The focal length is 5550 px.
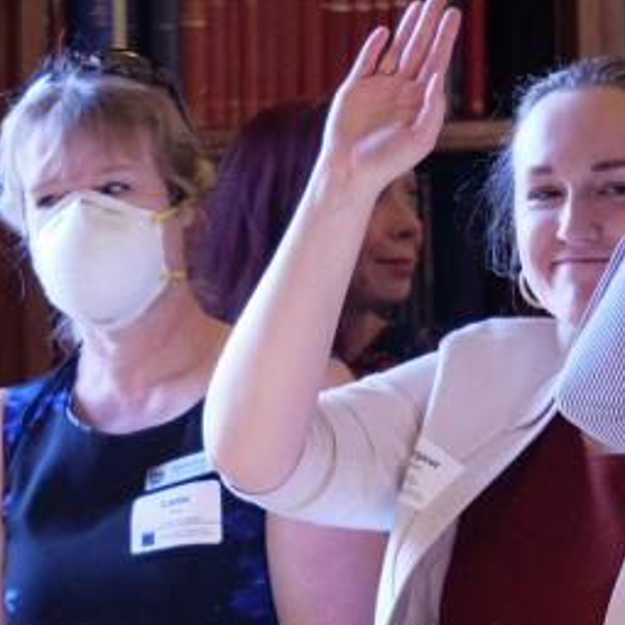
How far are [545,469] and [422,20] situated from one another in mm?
492

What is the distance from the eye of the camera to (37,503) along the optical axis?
6758 millimetres

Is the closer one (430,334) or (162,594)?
(162,594)

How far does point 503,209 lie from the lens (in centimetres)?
650

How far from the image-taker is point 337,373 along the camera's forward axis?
6.70 metres

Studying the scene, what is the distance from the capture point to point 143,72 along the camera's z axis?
23.0 feet

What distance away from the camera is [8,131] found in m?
7.01

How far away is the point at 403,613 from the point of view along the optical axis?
19.2 ft

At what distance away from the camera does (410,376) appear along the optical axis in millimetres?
6074

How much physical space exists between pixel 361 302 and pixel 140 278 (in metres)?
1.22

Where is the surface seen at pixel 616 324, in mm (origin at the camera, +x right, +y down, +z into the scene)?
(267, 11, 4882)

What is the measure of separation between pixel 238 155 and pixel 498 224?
1.27 m

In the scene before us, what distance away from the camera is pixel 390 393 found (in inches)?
238

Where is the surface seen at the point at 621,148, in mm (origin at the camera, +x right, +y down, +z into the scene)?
(333, -177, 5981)

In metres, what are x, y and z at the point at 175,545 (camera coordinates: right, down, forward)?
(-0.16, 0.27, 6.54)

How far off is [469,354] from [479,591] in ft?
0.99

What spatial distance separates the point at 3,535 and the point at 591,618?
1.28 m

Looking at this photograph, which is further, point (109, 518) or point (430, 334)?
point (430, 334)

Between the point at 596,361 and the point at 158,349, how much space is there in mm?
2019

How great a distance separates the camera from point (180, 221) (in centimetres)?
689

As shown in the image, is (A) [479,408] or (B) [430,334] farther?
(B) [430,334]
